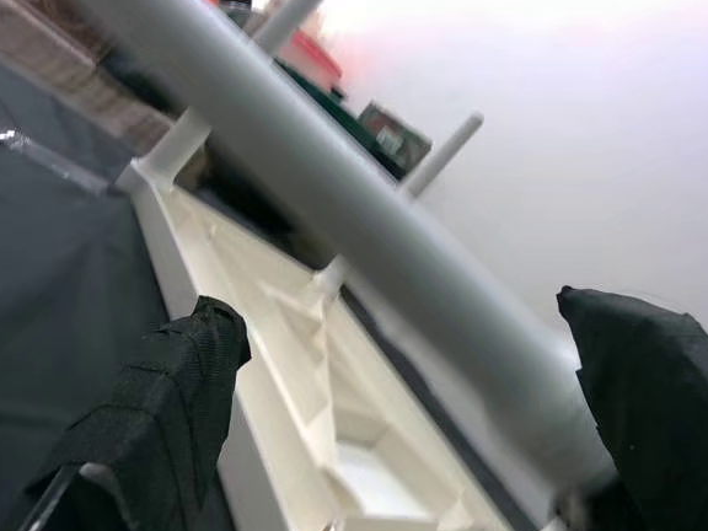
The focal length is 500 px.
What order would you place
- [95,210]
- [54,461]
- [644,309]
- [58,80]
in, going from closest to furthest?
1. [54,461]
2. [644,309]
3. [95,210]
4. [58,80]

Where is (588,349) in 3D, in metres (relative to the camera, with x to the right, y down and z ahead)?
(0.044, 0.016, 0.092)

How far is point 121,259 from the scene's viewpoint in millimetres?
422

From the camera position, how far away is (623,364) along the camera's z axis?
0.08m

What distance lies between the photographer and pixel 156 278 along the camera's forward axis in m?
0.44

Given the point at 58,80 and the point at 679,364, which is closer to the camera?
the point at 679,364

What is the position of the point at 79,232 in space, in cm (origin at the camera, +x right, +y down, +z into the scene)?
(-22.0, -2.6, 40.9)

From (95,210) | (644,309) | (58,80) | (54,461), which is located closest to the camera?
(54,461)

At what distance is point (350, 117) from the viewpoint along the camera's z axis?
99.2 centimetres

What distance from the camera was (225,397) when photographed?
0.09m

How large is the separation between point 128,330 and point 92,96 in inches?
34.15

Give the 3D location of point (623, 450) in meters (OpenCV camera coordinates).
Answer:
(0.044, 0.031, 0.081)

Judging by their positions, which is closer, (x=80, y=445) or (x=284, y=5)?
(x=80, y=445)

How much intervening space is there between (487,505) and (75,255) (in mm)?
434

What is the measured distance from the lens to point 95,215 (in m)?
0.45

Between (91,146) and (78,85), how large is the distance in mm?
522

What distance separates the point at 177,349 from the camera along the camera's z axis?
7.8cm

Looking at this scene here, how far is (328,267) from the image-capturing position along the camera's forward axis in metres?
0.78

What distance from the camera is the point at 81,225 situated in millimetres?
424

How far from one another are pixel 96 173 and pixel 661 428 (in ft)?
1.88

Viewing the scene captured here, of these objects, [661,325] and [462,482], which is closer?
[661,325]

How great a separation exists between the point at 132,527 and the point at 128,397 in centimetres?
1.6
